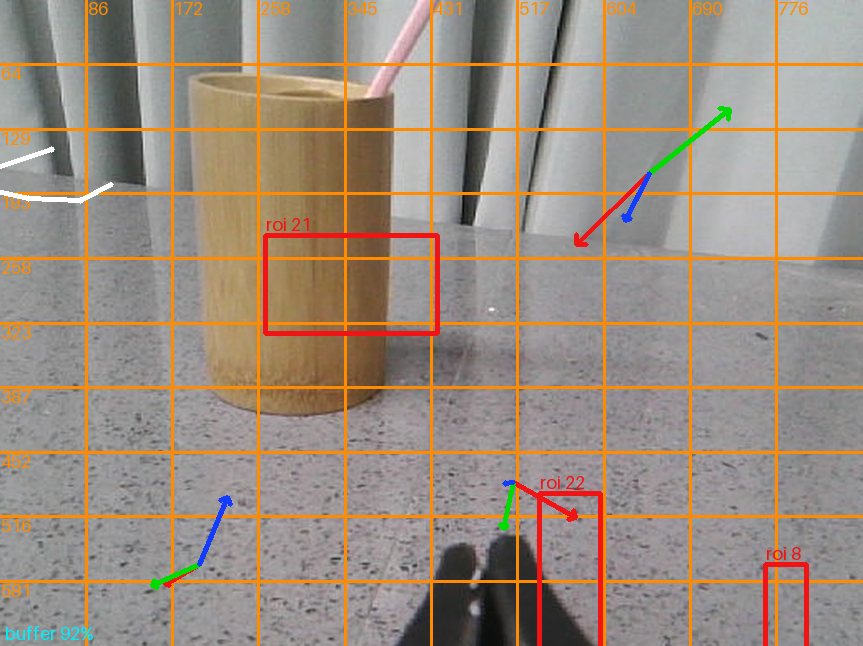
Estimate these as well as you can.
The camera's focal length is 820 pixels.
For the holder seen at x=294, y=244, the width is 7cm.
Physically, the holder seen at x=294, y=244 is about 15cm in length.
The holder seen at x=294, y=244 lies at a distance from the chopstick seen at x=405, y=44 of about 9cm.
